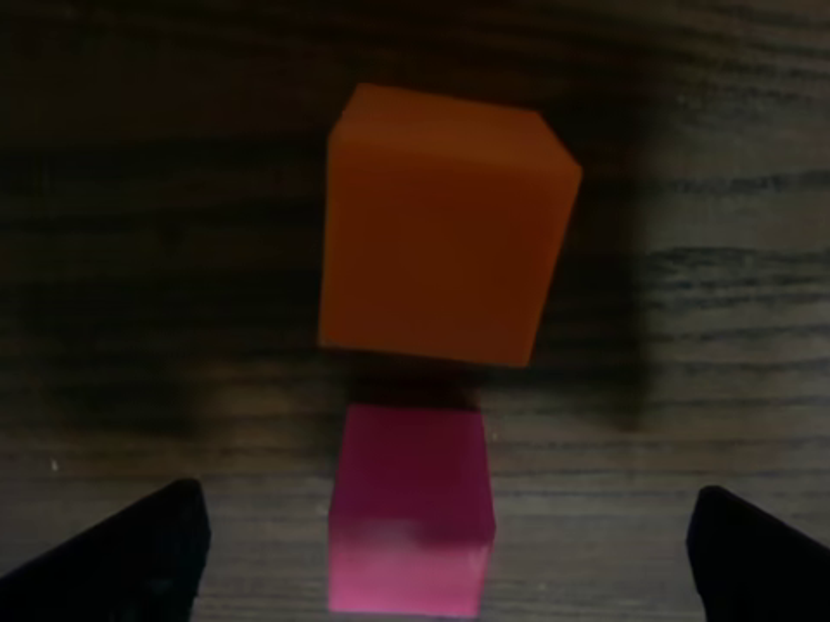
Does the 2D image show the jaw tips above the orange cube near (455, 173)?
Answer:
No.
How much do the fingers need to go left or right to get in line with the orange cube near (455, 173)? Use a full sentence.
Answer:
Measured left/right from the fingertips, the orange cube near (455, 173) sits 2 mm right.
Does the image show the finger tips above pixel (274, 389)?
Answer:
No.
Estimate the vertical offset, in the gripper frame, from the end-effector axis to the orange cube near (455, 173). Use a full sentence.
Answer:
Seen from the wrist camera, the orange cube near (455, 173) sits off the gripper axis vertically, at 63 mm up.
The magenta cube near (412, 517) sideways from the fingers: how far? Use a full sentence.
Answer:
Laterally, the magenta cube near (412, 517) lies away from the gripper tips by 4 mm left.
